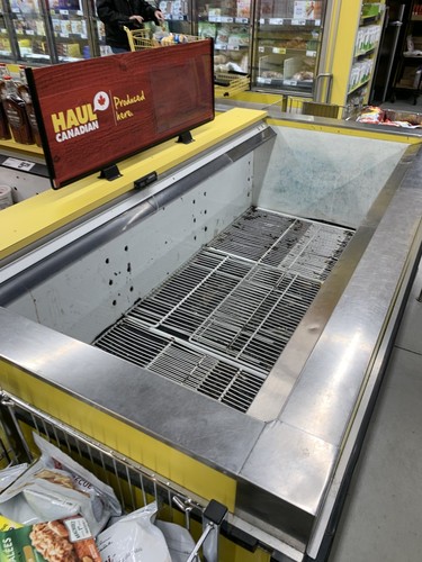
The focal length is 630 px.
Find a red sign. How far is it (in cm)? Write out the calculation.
Pixel: (119, 106)
Edge pixels: (43, 133), (212, 70)
Span in the image = √((212 - 43)² + (133 - 70)²) = 180 px
True span ≈ 72.0 cm
Distance = focal length · true span / span in the image = 630 · 72.0 / 180 = 252.0 cm
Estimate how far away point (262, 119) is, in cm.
341.6
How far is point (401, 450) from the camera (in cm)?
274.6
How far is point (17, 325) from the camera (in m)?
1.868
